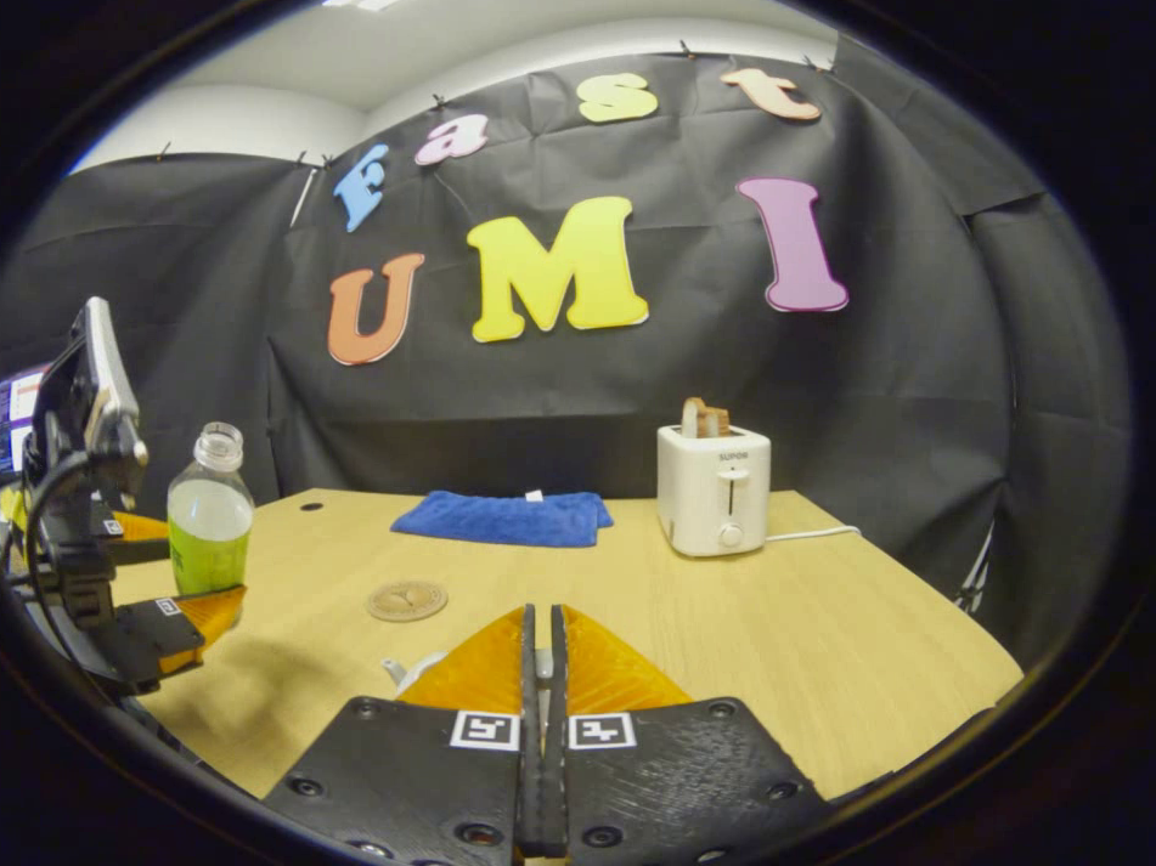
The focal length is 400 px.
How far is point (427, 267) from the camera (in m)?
0.85
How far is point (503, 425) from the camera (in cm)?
81.4
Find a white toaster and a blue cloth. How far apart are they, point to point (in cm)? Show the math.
White toaster: pixel (715, 487), depth: about 44.4 cm
Blue cloth: pixel (503, 519), depth: about 66.4 cm
Difference across the image: about 27.8 cm
Depth difference = 66.4 - 44.4 = 22.0 cm
Distance = sqrt(difference across the image^2 + depth difference^2) = sqrt(27.8^2 + 22.0^2) = 35.5 cm
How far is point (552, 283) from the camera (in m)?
0.73
